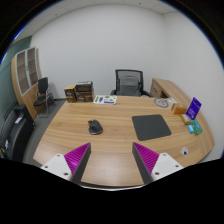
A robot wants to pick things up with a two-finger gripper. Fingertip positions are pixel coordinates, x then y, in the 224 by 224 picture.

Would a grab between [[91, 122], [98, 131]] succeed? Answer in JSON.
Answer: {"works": false, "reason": "too_narrow"}

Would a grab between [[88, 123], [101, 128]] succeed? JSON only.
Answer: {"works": false, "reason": "slips"}

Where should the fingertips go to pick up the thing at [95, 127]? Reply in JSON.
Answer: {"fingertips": [[87, 127], [101, 124]]}

